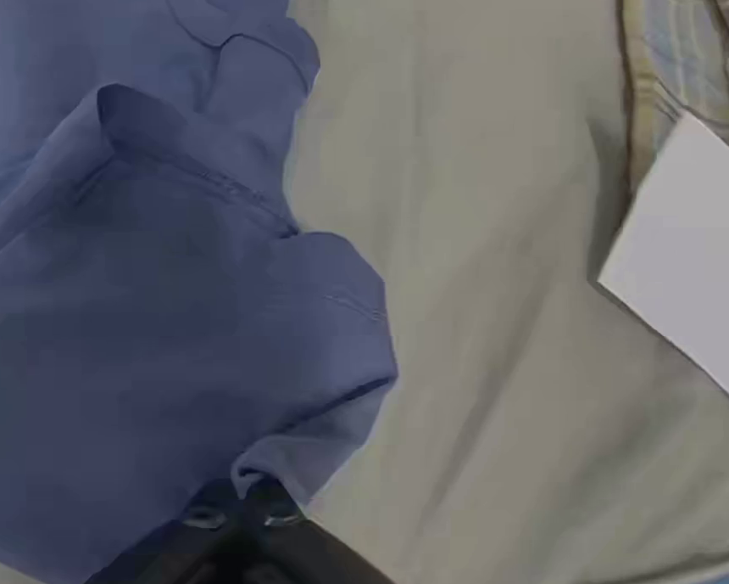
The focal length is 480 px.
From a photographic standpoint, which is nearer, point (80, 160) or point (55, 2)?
point (80, 160)

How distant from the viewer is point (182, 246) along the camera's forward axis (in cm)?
15.4

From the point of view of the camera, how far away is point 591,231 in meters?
0.188

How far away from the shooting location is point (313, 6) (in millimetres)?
210

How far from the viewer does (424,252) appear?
17.2 centimetres

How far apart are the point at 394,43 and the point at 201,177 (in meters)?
0.115

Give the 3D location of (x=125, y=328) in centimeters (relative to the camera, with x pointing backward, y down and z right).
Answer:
(-14.2, 1.2, -7.7)

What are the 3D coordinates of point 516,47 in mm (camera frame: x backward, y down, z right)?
(-220, -120, 83)

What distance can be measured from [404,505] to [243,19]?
0.210 meters

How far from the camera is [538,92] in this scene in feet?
0.690

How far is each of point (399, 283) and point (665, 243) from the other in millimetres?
109

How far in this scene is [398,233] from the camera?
0.174m

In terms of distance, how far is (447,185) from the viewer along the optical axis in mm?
184

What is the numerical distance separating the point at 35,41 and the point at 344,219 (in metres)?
0.171

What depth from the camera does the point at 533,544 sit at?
144mm

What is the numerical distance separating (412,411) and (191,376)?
0.233ft

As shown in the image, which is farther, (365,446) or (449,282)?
(449,282)

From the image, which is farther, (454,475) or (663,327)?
(663,327)

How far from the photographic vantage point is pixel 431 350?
0.525ft

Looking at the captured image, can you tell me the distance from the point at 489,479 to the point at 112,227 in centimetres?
15.5

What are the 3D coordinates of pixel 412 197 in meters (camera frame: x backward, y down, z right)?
(-0.179, -0.035, 0.019)
